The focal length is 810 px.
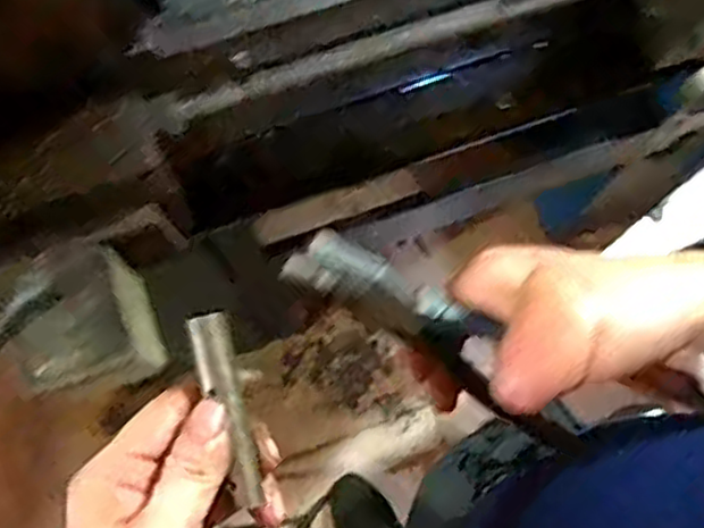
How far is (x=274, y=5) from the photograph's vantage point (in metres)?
0.525

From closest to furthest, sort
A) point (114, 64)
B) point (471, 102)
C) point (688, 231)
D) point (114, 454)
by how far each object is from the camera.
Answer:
point (114, 454), point (114, 64), point (471, 102), point (688, 231)

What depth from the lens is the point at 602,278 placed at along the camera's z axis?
0.328m

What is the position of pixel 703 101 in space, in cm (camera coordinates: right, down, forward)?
(26.9, -12.4, 62.0)

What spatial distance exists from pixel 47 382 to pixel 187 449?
0.266 m

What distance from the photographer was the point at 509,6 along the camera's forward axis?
0.580 metres

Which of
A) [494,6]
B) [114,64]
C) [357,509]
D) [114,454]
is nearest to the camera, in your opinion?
[114,454]

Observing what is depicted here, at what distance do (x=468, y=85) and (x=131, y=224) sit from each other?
13.11 inches

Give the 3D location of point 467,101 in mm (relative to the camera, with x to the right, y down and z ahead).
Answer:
(103, -146, 729)

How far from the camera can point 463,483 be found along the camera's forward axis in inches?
19.85

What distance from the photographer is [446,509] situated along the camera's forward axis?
1.636ft

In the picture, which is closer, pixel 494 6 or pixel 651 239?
pixel 494 6

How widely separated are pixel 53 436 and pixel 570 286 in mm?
1315

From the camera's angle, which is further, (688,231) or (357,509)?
(688,231)

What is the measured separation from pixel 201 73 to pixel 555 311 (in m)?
0.313

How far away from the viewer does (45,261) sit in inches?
20.84

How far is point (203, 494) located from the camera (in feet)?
0.958

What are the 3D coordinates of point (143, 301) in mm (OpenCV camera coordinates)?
(-154, 28, 602)

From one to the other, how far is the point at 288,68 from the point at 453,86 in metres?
0.216

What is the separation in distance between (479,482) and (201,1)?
14.08 inches

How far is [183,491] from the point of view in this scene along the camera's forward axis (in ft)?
0.949

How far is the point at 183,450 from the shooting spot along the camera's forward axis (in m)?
0.297

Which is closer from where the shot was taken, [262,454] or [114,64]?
[262,454]
